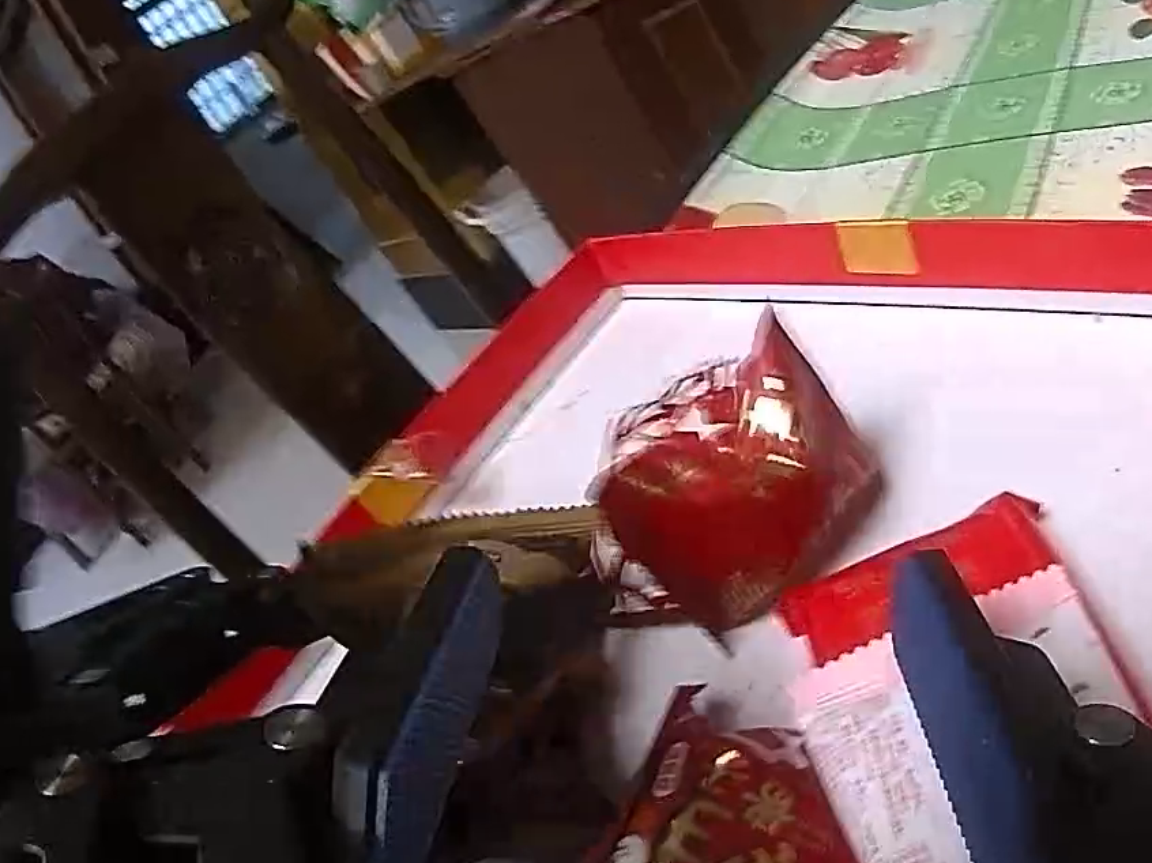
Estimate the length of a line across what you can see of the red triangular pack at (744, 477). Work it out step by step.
True size ≈ 5.6 cm
Endpoints: (630, 563), (838, 408)
Size in pixels = √((838 - 630)² + (563 - 408)²) = 259 px
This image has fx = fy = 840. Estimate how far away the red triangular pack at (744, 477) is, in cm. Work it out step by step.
Distance = focal length · true size / size in pixels = 840 · 5.6 / 259 = 18.2 cm
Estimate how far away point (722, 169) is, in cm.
39.3
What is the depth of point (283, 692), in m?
0.229
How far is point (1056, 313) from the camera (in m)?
0.215
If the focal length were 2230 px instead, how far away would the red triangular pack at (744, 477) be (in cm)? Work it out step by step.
Distance = focal length · true size / size in pixels = 2230 · 5.6 / 259 = 48.2 cm
